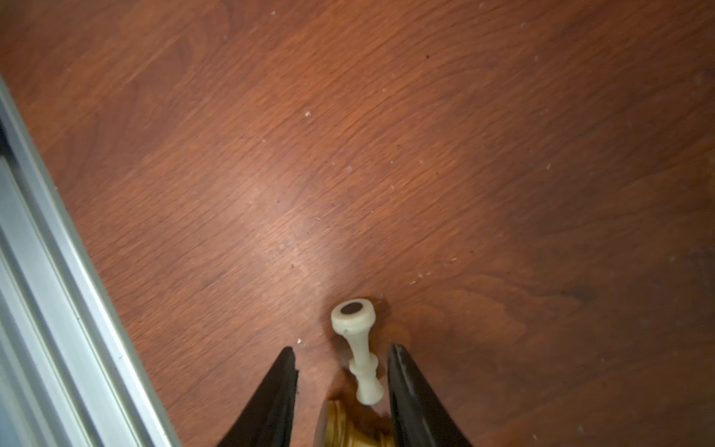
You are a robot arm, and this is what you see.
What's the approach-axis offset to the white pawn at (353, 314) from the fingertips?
1.6 centimeters

